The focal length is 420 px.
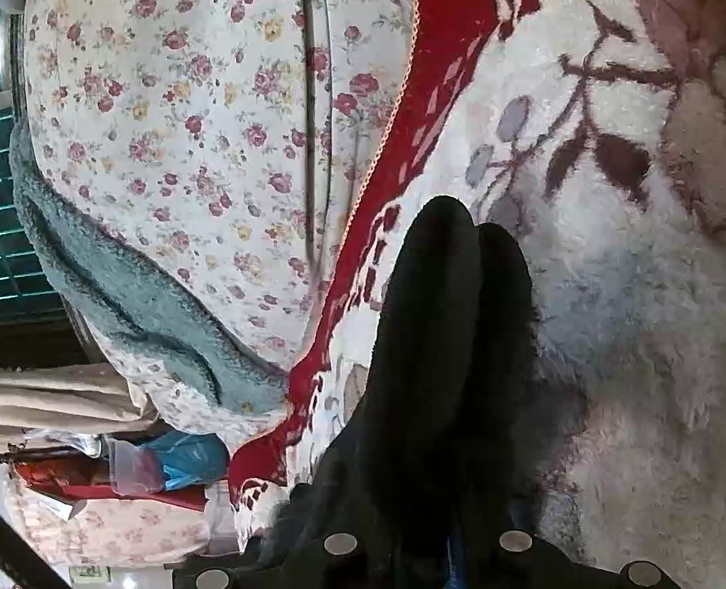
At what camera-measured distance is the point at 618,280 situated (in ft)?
0.370

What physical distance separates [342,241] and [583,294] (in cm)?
38.5

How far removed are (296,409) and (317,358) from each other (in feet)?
0.482

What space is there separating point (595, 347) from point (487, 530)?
0.244 feet

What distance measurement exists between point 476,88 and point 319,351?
38.5 centimetres

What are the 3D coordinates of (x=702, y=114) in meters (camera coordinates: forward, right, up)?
(0.086, 0.098, 0.061)

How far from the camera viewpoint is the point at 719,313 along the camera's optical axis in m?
0.079

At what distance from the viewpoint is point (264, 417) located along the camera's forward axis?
88.4 centimetres

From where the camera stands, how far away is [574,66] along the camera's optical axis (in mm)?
141

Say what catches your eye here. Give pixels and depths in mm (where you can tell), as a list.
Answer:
- black pants [447,351]
- white-and-red fleece blanket [716,351]: 78 mm

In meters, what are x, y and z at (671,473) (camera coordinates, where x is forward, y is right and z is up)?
(0.082, 0.084, -0.047)

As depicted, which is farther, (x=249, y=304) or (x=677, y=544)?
(x=249, y=304)

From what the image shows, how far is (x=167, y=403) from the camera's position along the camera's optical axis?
3.450 ft

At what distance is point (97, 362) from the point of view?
131.4cm

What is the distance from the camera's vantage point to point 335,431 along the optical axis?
40.6 centimetres

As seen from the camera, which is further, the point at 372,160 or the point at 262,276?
the point at 262,276

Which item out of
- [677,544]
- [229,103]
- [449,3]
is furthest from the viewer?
[229,103]

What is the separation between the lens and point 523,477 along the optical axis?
0.445 feet
